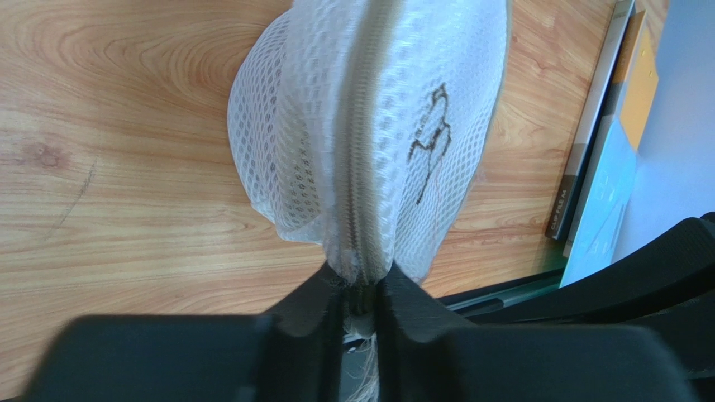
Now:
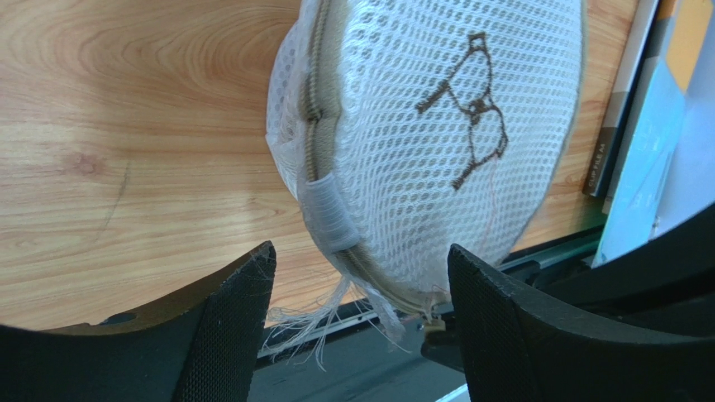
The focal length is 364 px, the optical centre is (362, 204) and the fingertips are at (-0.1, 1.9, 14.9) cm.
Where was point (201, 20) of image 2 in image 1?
[190, 28]
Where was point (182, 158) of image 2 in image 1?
[153, 162]
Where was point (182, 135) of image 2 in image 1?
[156, 138]
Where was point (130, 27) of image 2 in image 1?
[117, 26]
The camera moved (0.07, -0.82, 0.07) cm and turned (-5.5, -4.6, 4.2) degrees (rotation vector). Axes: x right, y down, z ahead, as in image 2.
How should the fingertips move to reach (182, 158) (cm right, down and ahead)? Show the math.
Match in image 1: (153, 162)
Lens distortion: small
Corrected for the turn = (153, 162) rotated by (5.5, 4.6, -4.2) degrees = (184, 143)
Disparity in y = 143 − 158 = -15 px
Pixels from centre = 143 − 204 = -61 px
Depth = (focal length × move down − pixels from centre × move ahead) / disparity = (364 × (-0.82) − (-61) × 0.07) / (-15) = (-298.48 − (-4.27)) / (-15) = -294.21 / (-15) = 19.6 cm
Right of the camera = (x − centre x) × depth / focal length = (182 − 362) × 19.6 / 364 = -9.7 cm
Down from the camera = (y − centre y) × depth / focal length = (158 − 204) × 19.6 / 364 = -2.5 cm
Offset = (right, down, depth) − fingertips = (-9.7, -2.5, 19.6) − (-0.1, 1.9, 14.9) = (-9.6, -4.4, 4.7) cm
Would closing now pinch that exact spot? no
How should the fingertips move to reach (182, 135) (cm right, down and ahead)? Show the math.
Match in image 1: (156, 138)
Lens distortion: small
Corrected for the turn = (156, 138) rotated by (5.5, 4.6, -4.2) degrees = (184, 119)
Disparity in y = 119 − 135 = -16 px
Pixels from centre = 119 − 204 = -85 px
Depth = (focal length × move down − pixels from centre × move ahead) / disparity = (364 × (-0.82) − (-85) × 0.07) / (-16) = (-298.48 − (-5.95)) / (-16) = -292.53 / (-16) = 18.3 cm
Right of the camera = (x − centre x) × depth / focal length = (182 − 362) × 18.3 / 364 = -9.0 cm
Down from the camera = (y − centre y) × depth / focal length = (135 − 204) × 18.3 / 364 = -3.5 cm
Offset = (right, down, depth) − fingertips = (-9.0, -3.5, 18.3) − (-0.1, 1.9, 14.9) = (-8.9, -5.4, 3.4) cm
Would closing now pinch that exact spot? no
